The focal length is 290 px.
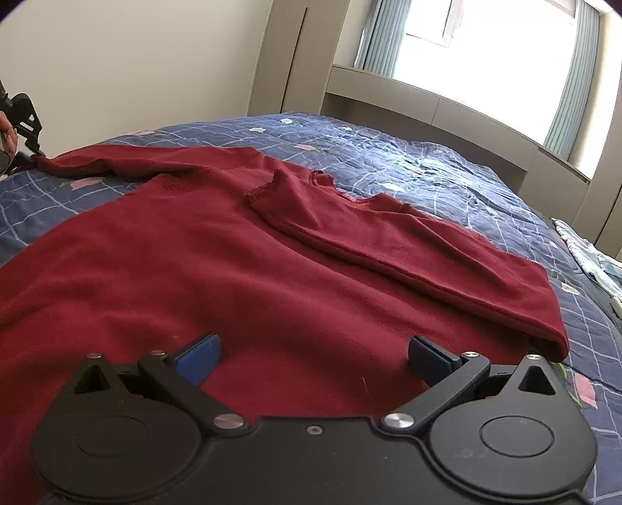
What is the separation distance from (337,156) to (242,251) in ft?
1.485

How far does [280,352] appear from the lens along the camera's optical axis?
0.481ft

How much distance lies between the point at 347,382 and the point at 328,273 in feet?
0.302

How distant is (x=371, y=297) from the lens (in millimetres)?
199

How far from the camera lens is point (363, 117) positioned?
5.997ft

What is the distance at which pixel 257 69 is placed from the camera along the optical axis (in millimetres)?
1704

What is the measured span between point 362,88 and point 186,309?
1.859 metres

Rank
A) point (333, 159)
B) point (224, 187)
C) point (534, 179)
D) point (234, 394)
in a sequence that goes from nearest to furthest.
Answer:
point (234, 394) < point (224, 187) < point (333, 159) < point (534, 179)

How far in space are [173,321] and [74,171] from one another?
0.328 metres

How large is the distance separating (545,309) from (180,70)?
5.723ft

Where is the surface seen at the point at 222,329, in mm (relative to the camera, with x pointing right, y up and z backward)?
(-52, -35, -155)

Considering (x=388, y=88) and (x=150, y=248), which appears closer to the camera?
(x=150, y=248)

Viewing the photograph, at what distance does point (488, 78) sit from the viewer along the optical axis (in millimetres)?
1616

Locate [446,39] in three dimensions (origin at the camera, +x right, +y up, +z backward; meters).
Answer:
(1.047, 1.828, -1.613)

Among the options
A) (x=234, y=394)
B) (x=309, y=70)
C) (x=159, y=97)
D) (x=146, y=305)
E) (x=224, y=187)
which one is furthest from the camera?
(x=309, y=70)

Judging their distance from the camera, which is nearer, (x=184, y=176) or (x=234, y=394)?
(x=234, y=394)

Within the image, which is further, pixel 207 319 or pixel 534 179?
pixel 534 179

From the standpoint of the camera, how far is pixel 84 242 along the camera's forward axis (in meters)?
0.177

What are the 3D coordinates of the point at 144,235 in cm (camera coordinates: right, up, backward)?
(-14.2, 2.6, -21.2)

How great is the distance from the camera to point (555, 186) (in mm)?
1332

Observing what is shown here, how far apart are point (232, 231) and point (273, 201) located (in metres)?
0.063

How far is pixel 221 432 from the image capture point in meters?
0.052

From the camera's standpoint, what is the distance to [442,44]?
164.6 centimetres
